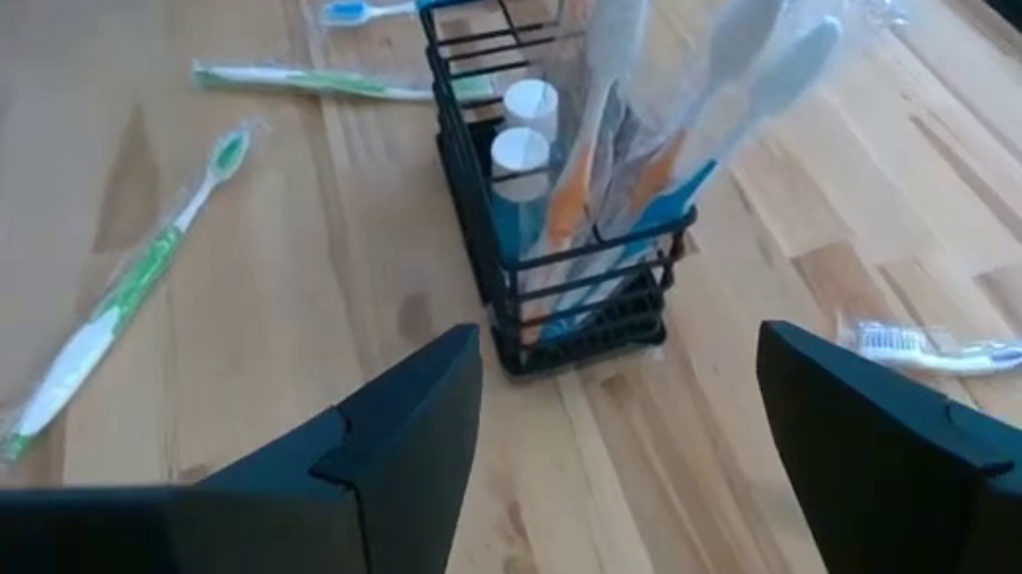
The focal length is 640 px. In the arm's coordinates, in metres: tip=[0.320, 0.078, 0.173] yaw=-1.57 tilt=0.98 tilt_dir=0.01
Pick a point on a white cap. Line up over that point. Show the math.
White cap: at (529, 99)
Spot straight below the gripper: (600, 542)
Offset right in the picture ~ -0.029 m
Offset up in the picture ~ 0.148 m
Picture right, in the arm's axes = (cos(yaw), sin(yaw)) = (cos(-1.57), sin(-1.57)) = (0.001, -1.000)
Picture up, in the arm's axes = (-sin(yaw), cos(yaw)) = (1.000, 0.001)
Move = offset right * picture right + offset up * picture up = -0.029 * (0.001, -1.000) + 0.148 * (1.000, 0.001) = (0.148, 0.029) m
New position = tip + move = (0.320, 0.078) + (0.148, 0.029) = (0.468, 0.107) m
Length of the move = sqrt(0.148**2 + 0.029**2) = 0.151 m
Already lined up (within 0.02 m)? 0.151 >= 0.02, so no
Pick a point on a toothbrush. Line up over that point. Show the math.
Toothbrush: at (83, 350)
Spot straight below the gripper: (600, 542)
Offset right in the picture ~ -0.235 m
Offset up in the picture ~ 0.075 m
Picture right, in the arm's axes = (cos(yaw), sin(yaw)) = (cos(-1.57), sin(-1.57)) = (0.001, -1.000)
Picture up, in the arm's axes = (-sin(yaw), cos(yaw)) = (1.000, 0.001)
Move = offset right * picture right + offset up * picture up = -0.235 * (0.001, -1.000) + 0.075 * (1.000, 0.001) = (0.075, 0.235) m
New position = tip + move = (0.320, 0.078) + (0.075, 0.235) = (0.395, 0.313) m
Length of the move = sqrt(0.075**2 + 0.235**2) = 0.247 m
Already lined up (within 0.02 m)? 0.247 >= 0.02, so no
